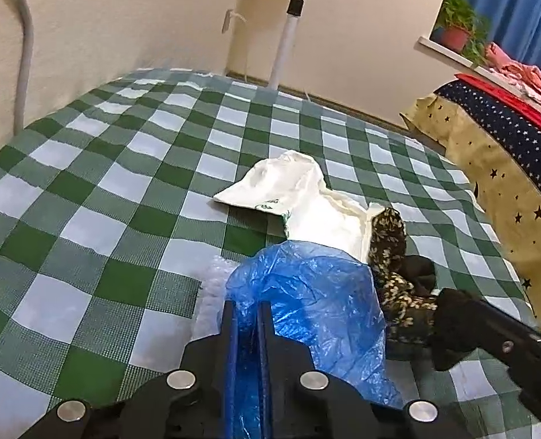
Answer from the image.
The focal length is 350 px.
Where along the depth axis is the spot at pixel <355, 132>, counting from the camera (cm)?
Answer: The depth is 41.9 cm.
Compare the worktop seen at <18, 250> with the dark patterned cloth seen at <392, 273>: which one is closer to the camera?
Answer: The worktop.
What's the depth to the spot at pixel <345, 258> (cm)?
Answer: The depth is 14.4 cm.
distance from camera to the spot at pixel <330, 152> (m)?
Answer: I'd estimate 0.377 m.
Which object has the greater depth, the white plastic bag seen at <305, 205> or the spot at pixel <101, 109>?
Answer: I'd go with the spot at pixel <101, 109>.
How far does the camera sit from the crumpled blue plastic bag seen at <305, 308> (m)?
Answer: Somewhere near 0.129 m.
